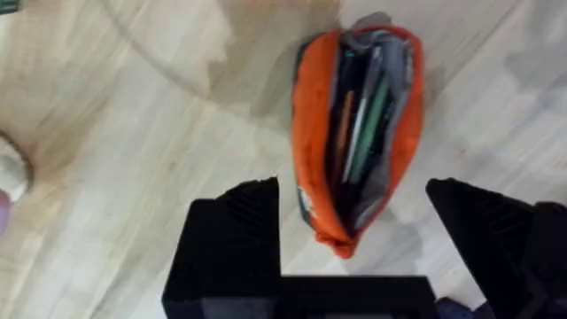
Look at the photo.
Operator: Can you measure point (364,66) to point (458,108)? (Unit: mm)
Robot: 138 mm.
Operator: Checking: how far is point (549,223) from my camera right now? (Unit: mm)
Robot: 145 mm.
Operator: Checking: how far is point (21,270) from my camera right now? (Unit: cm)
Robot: 40.4 cm.
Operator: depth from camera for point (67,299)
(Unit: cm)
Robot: 43.4 cm.
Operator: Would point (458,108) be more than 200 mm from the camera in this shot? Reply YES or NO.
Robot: YES.
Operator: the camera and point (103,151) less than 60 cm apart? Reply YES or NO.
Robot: YES.
